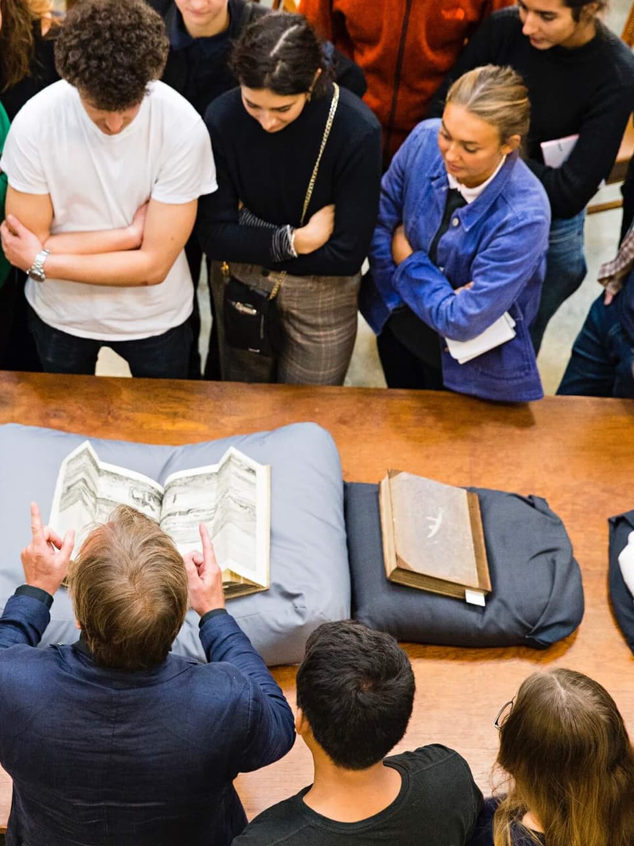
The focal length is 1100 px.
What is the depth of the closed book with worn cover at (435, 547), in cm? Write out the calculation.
Endpoints: (388, 474), (482, 605)
True span ≈ 37.4 cm
Apparent span = √((482 - 388)² + (605 - 474)²) = 161 px
Depth = focal length · true span / apparent span = 1100 · 37.4 / 161 = 255.5 cm
